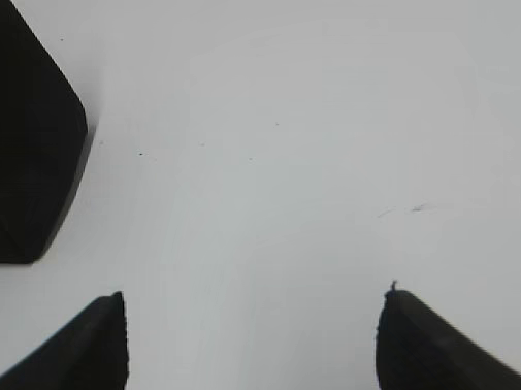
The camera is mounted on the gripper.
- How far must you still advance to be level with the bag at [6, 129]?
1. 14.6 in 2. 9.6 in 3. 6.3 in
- 2
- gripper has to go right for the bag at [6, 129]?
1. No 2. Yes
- 1
